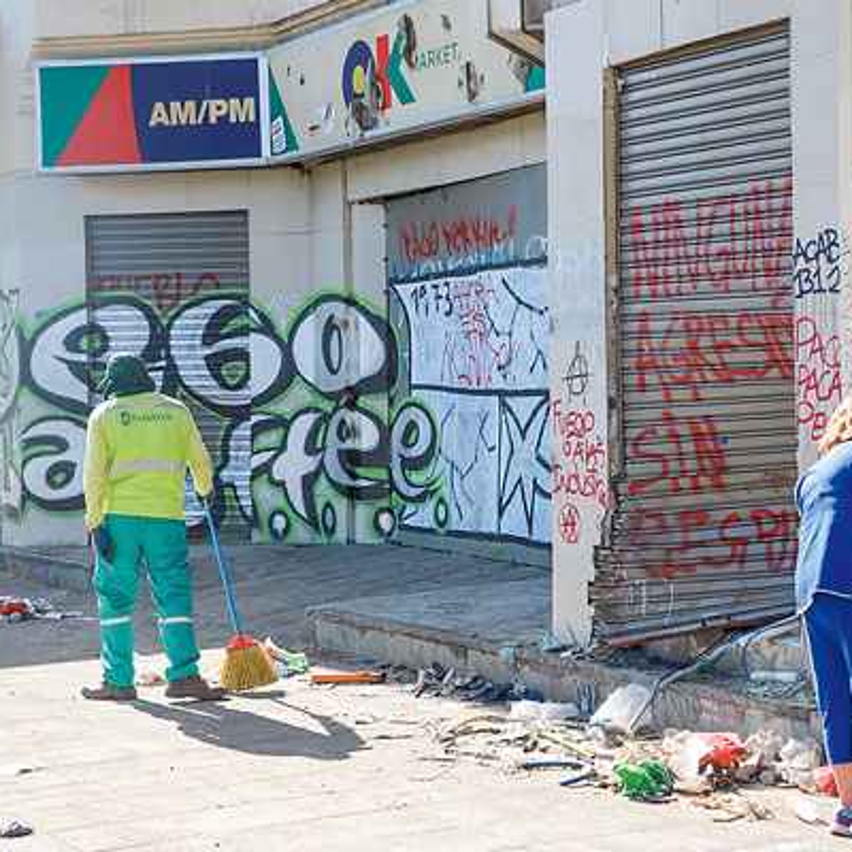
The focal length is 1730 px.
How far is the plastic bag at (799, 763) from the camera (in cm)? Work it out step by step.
Endpoints: (798, 738), (798, 787)
Physical size ≈ 20.5 cm
Apparent size = 787 - 738 = 49 px
Distance = focal length * physical size / apparent size = 1730 * 20.5 / 49 = 723.8 cm
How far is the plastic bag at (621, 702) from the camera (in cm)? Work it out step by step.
Endpoints: (592, 714), (649, 714)
Physical size ≈ 27.3 cm
Apparent size = 649 - 592 = 57 px
Distance = focal length * physical size / apparent size = 1730 * 27.3 / 57 = 828.6 cm
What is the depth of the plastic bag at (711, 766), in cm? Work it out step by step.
Endpoints: (667, 757), (748, 757)
Physical size ≈ 33.8 cm
Apparent size = 748 - 667 = 81 px
Distance = focal length * physical size / apparent size = 1730 * 33.8 / 81 = 721.9 cm
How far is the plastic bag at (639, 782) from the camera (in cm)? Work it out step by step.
Endpoints: (618, 780), (672, 780)
Physical size ≈ 22.5 cm
Apparent size = 672 - 618 = 54 px
Distance = focal length * physical size / apparent size = 1730 * 22.5 / 54 = 720.8 cm
